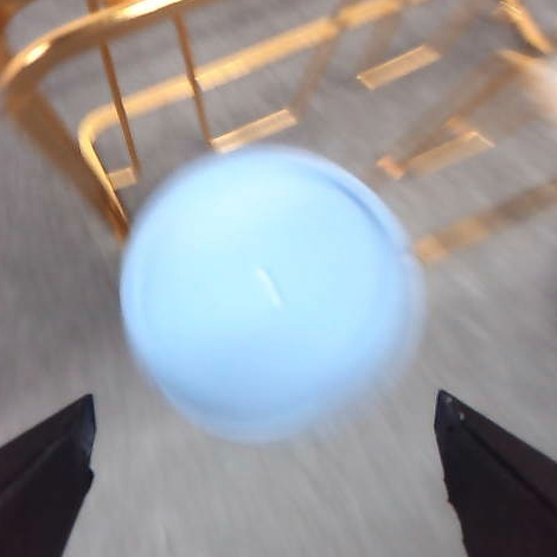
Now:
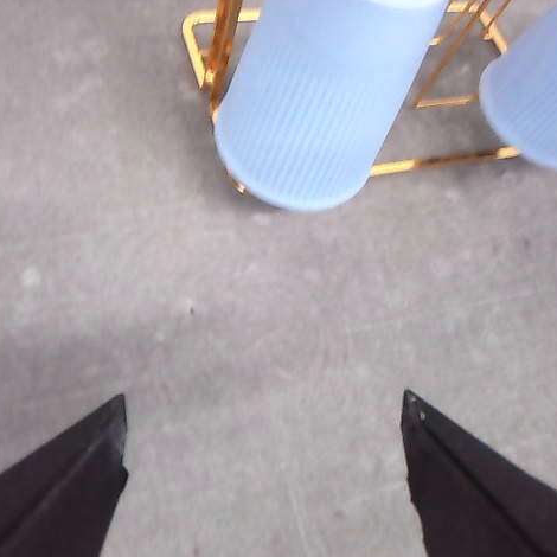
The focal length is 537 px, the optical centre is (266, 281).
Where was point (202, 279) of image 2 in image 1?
[171, 498]
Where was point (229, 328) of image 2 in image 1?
[215, 553]
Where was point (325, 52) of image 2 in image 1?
[218, 426]
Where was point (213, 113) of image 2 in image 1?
hidden
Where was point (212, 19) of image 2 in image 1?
[114, 116]
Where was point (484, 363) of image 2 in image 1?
hidden
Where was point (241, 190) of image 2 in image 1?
hidden
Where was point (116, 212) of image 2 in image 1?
hidden
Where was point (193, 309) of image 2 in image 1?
[168, 541]
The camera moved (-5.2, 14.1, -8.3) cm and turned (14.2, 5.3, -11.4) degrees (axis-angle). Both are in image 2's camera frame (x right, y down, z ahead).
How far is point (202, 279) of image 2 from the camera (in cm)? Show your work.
Match in image 1: (171, 498)
Lens distortion: small
With the camera's turn undone = (171, 498) rotated by (-14.2, -5.3, 11.4) degrees = (38, 648)
Shift in y = 648 − 279 = 369 px
Pixels from centre = 648 − 281 = 367 px
Depth = (focal length × move down − pixels from centre × move ahead) / shift = (537 × 14.1 − 367 × (-8.3)) / 369 = (7571.7 − (-3046.1)) / 369 = 10617.8 / 369 = 28.8 cm
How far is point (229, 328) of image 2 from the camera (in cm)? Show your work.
Match in image 1: (215, 553)
Lens distortion: small
With the camera's turn undone = (215, 553) rotated by (-14.2, -5.3, 11.4) degrees = (71, 731)
Shift in y = 731 − 328 = 403 px
Pixels from centre = 731 − 281 = 450 px
Depth = (focal length × move down − pixels from centre × move ahead) / shift = (537 × 14.1 − 450 × (-8.3)) / 403 = (7571.7 − (-3735)) / 403 = 11306.7 / 403 = 28.1 cm
